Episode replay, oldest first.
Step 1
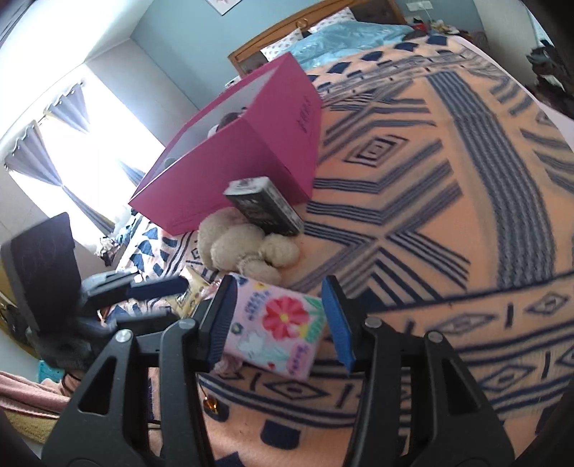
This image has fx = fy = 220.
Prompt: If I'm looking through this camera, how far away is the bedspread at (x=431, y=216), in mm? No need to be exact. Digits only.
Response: 132

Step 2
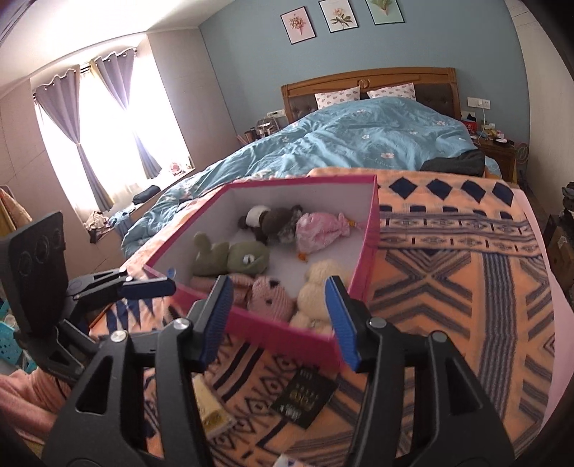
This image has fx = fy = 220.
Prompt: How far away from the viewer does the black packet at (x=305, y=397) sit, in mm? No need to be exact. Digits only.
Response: 169

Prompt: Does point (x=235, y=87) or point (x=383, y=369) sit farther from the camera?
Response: point (x=235, y=87)

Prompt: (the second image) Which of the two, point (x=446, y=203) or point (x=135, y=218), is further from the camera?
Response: point (x=135, y=218)

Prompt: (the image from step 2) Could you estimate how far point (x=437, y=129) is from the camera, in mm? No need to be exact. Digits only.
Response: 971

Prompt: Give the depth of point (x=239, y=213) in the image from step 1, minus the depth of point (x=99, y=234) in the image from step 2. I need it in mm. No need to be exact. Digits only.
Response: -1359

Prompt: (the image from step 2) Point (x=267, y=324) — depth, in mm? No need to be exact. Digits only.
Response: 164

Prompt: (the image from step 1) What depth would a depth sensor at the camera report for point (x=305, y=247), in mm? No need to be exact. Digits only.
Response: 189

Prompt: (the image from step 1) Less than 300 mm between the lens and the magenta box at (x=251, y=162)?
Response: Yes.

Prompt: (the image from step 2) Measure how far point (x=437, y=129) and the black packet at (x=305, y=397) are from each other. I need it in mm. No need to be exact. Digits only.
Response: 1433

